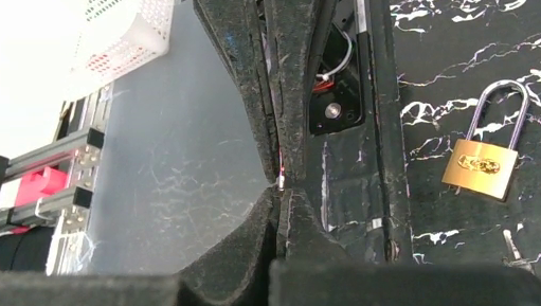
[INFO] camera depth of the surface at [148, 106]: 0.78 m
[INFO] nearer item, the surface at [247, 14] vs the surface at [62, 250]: the surface at [247, 14]
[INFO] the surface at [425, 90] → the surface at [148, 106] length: 0.47 m
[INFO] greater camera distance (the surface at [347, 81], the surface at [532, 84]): the surface at [347, 81]
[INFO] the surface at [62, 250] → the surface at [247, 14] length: 0.76 m
